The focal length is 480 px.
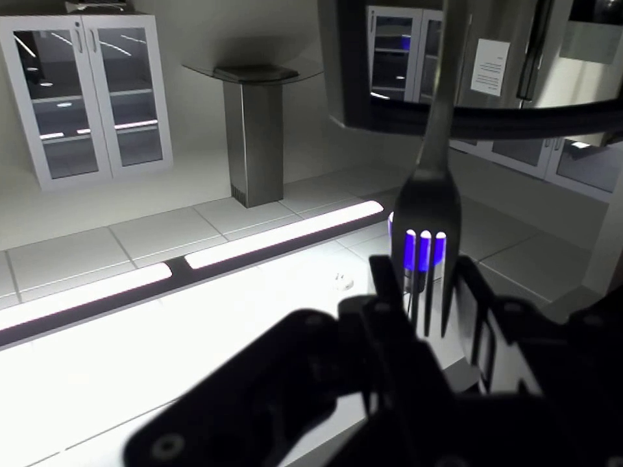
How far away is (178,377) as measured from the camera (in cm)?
230.9

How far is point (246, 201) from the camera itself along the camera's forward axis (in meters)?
3.89

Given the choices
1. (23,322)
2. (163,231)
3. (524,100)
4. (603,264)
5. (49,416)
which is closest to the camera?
(23,322)

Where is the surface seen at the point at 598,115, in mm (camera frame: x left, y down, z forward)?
(-128, -53, 207)

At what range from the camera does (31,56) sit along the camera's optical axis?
2.79m

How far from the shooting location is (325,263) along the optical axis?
309.8cm

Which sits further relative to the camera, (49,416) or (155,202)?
(155,202)

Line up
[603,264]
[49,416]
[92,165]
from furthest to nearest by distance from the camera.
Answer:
[92,165] → [603,264] → [49,416]

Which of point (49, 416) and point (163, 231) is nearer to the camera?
point (49, 416)

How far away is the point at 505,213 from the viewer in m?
3.70

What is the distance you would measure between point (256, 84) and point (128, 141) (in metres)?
0.95

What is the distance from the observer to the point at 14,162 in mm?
3086

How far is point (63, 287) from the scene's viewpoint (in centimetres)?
298.8

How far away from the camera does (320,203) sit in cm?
403.6

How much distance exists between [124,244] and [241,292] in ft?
3.63

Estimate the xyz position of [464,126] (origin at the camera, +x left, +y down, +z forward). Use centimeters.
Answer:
(-6.1, -4.3, 18.7)

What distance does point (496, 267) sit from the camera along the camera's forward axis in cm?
306.6

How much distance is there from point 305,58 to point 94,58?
5.245ft

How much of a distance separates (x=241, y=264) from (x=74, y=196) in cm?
170.4

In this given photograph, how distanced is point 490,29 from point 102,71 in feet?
8.10

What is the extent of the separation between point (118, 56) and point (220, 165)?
44.05 inches

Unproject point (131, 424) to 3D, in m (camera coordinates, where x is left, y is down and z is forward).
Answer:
(0.768, 0.818, 2.072)

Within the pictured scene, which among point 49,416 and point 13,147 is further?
point 13,147
